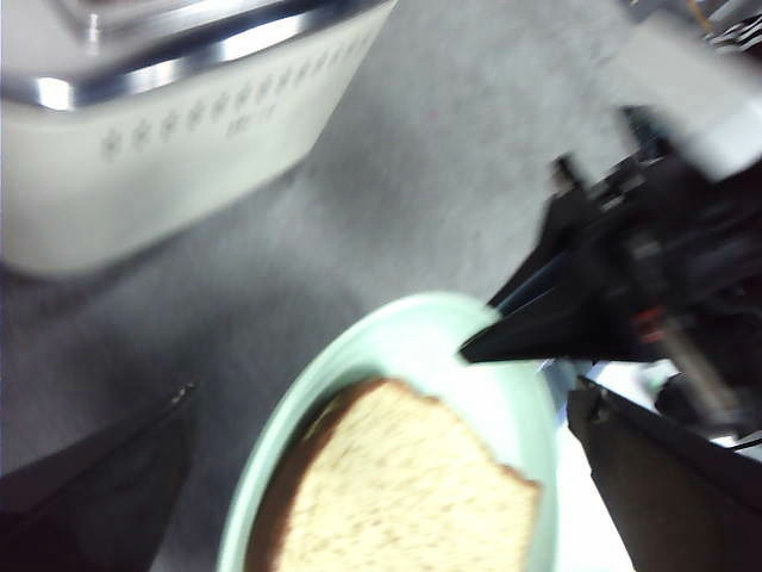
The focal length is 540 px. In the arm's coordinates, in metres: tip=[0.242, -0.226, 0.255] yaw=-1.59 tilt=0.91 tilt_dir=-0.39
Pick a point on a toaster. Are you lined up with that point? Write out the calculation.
Toaster: at (156, 167)
Going straight down, the gripper lands at: (315, 440)
Gap right in the picture ~ -0.071 m
Gap up in the picture ~ 0.140 m
Picture right, in the arm's axes = (cos(yaw), sin(yaw)) = (cos(-1.59), sin(-1.59)) = (-0.019, -1.000)
Picture up, in the arm's axes = (-sin(yaw), cos(yaw)) = (1.000, -0.019)
Move = gap right * picture right + gap up * picture up = -0.071 * (-0.019, -1.000) + 0.140 * (1.000, -0.019) = (0.141, 0.068) m
Target = tip + move = (0.242, -0.226) + (0.141, 0.068) = (0.383, -0.158) m
Distance to move = sqrt(0.141**2 + 0.068**2) = 0.157 m
Lined up (within 0.02 m)? 0.157 >= 0.02, so no
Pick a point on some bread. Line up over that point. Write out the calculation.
Bread: at (405, 501)
Going straight down, the gripper lands at: (315, 440)
Gap right in the picture ~ 0.035 m
Gap up in the picture ~ -0.017 m
Picture right, in the arm's axes = (cos(yaw), sin(yaw)) = (cos(-1.59), sin(-1.59)) = (-0.019, -1.000)
Picture up, in the arm's axes = (-sin(yaw), cos(yaw)) = (1.000, -0.019)
Move = gap right * picture right + gap up * picture up = 0.035 * (-0.019, -1.000) + (-0.017) * (1.000, -0.019) = (-0.018, -0.035) m
Target = tip + move = (0.242, -0.226) + (-0.018, -0.035) = (0.224, -0.261) m
Distance to move = sqrt((-0.018)**2 + (-0.035)**2) = 0.039 m
Lined up to begin with (within 0.02 m)? 0.039 >= 0.02, so no
